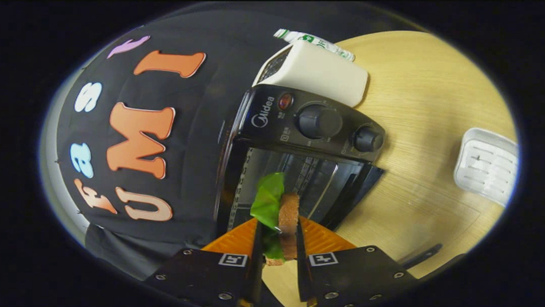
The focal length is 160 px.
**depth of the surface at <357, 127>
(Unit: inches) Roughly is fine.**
6

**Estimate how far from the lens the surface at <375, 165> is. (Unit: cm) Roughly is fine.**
19

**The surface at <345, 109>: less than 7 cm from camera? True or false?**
false

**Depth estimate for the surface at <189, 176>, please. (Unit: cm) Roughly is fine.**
73

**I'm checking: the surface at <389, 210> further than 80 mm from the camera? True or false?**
true

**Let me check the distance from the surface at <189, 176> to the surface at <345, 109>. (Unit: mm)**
778

